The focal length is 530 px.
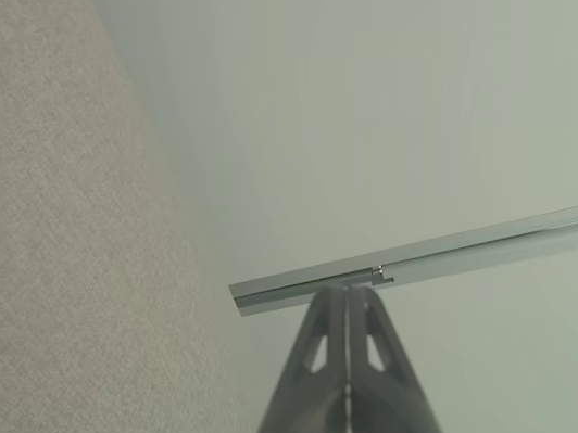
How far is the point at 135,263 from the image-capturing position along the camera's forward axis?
12.36 inches

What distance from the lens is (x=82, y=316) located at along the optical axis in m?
0.252

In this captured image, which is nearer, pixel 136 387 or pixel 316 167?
pixel 136 387

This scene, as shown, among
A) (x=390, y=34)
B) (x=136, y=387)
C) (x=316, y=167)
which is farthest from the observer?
(x=316, y=167)

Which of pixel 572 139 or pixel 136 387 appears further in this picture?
pixel 572 139

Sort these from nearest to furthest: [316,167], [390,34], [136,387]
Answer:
1. [136,387]
2. [390,34]
3. [316,167]

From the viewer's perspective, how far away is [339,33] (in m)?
0.584

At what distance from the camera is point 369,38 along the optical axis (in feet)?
1.910

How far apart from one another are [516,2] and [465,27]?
5.7cm

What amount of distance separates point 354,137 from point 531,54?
218 mm

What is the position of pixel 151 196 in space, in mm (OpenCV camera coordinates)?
(-87, -12, 361)

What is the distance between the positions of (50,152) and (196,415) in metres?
0.178

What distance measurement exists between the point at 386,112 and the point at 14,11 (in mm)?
432

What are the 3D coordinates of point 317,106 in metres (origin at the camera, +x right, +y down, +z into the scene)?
(0.035, -0.127, 0.627)

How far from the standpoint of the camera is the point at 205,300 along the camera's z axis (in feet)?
1.340

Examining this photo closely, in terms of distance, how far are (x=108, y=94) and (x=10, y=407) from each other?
0.195 m

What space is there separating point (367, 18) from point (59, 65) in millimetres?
373

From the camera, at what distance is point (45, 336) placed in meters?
0.228

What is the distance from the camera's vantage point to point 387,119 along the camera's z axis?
62.5cm

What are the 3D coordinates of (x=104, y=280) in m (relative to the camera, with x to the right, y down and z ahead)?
(-0.090, 0.032, 0.279)

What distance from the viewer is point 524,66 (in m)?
0.576

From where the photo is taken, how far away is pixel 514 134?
617mm
